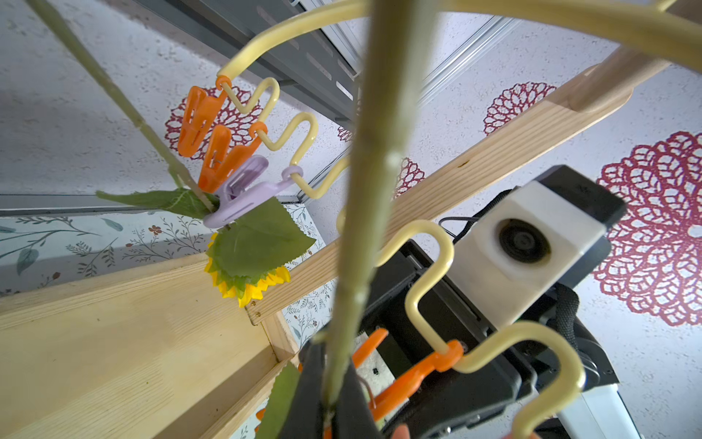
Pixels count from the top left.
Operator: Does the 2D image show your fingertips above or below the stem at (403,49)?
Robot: Below.
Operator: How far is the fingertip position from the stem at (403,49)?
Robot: Around 3.7 in.
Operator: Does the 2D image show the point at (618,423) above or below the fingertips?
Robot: Below.
